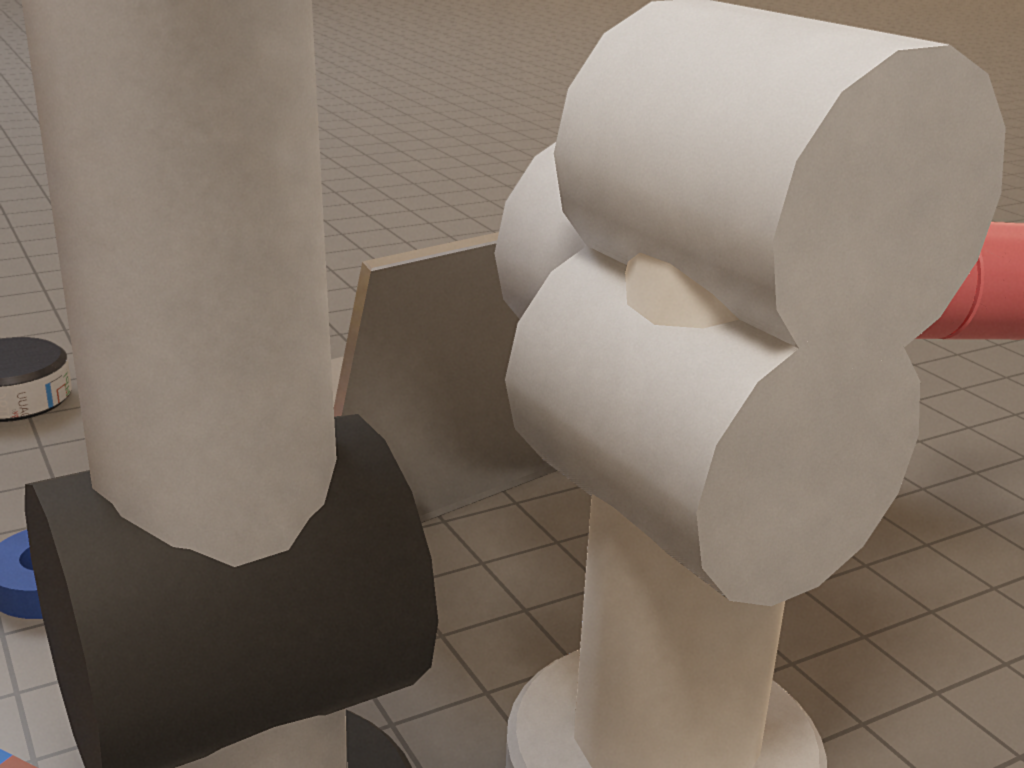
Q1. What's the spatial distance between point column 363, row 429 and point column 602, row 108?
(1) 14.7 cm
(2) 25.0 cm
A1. (1)

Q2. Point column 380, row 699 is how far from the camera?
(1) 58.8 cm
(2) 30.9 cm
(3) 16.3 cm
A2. (1)

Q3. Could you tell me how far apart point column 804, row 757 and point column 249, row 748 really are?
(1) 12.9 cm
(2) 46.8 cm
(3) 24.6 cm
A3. (3)

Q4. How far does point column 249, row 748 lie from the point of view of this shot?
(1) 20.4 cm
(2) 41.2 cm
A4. (2)

